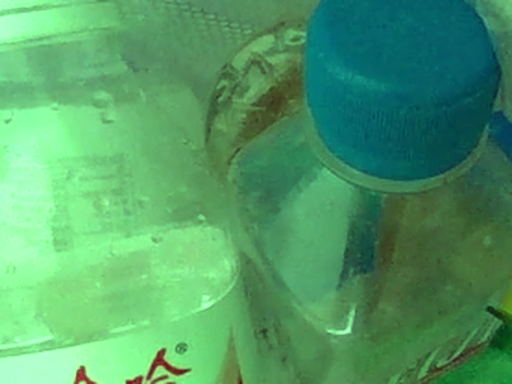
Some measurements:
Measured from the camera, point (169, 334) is 13 centimetres away.
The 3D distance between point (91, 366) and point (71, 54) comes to 6 centimetres.
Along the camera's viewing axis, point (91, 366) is 13 centimetres out.
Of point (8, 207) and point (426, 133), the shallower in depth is point (426, 133).
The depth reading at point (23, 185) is 14 centimetres.
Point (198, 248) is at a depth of 14 centimetres.
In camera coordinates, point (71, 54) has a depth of 14 centimetres.
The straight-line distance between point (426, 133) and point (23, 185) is 7 centimetres.
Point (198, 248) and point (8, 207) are 3 centimetres apart.
